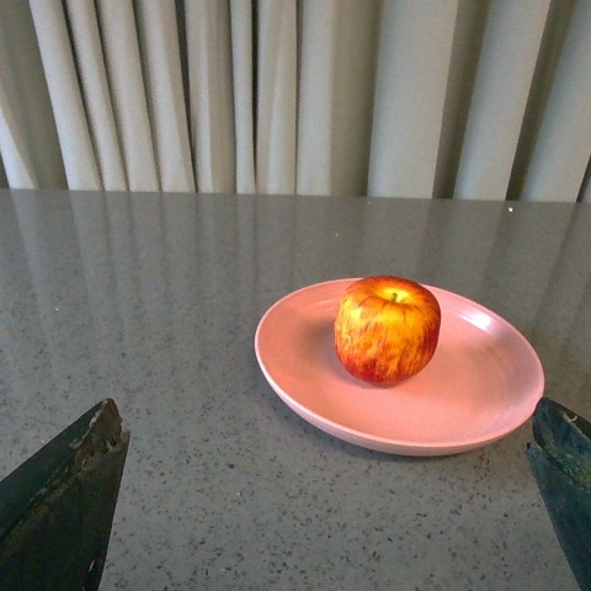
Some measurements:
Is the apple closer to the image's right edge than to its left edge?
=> yes
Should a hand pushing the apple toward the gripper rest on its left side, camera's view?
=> no
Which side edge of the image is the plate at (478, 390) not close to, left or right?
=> left
